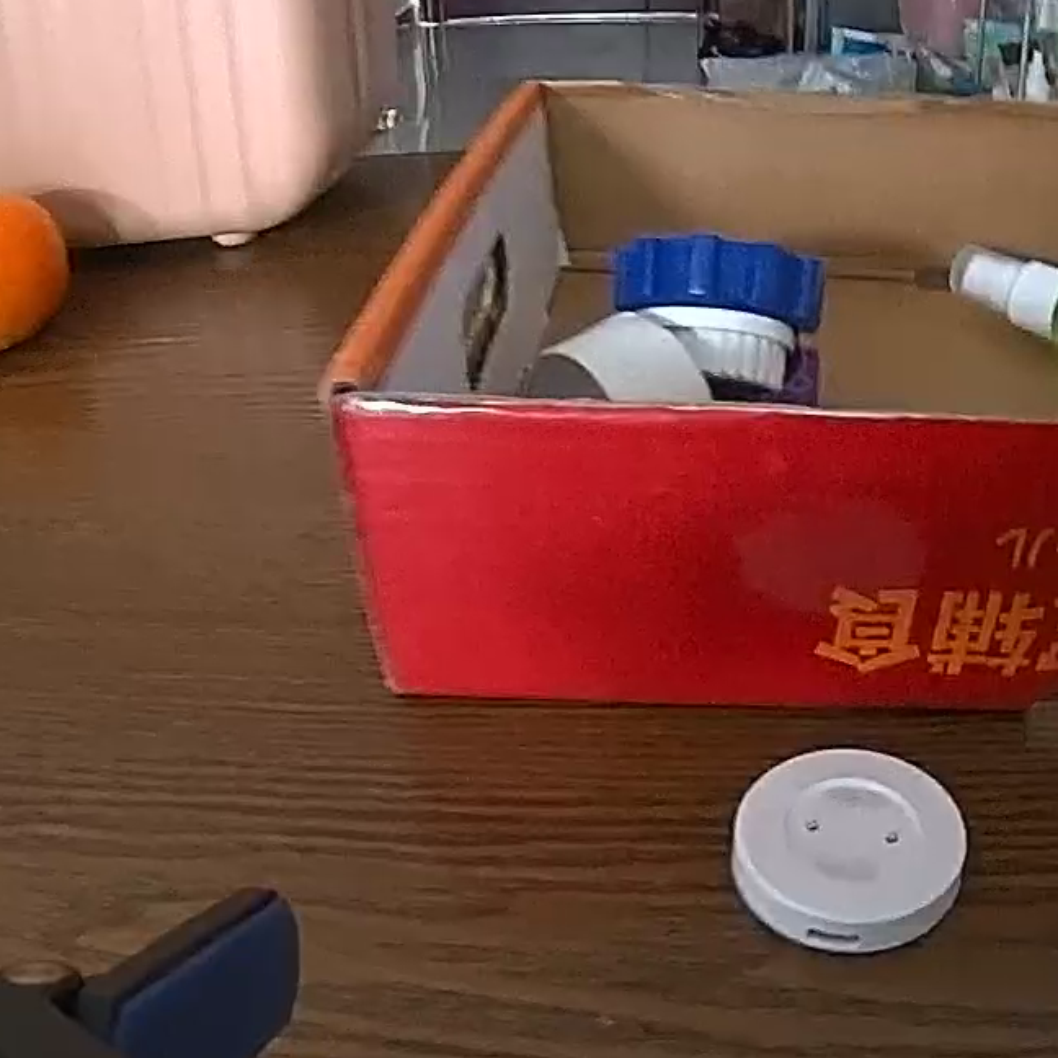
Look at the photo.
Prompt: The box at (1024, 573) is where the round white disc has to end up. Which way does it move, left or right?
Options: right | left
Response: right

Prompt: Does the round white disc measure less than 6 centimetres in width?
Options: Yes | No
Response: Yes

Prompt: To place the box at (1024, 573) at the blue-capped jar, would a person move it down or up in the picture?
Options: up | down
Response: up

Prompt: To land on the blue-capped jar, should the round white disc move up or down on screen?
Options: up | down
Response: up

Prompt: I need the box at (1024, 573) at the blue-capped jar. Do I move it left or right in the picture?
Options: left | right
Response: left

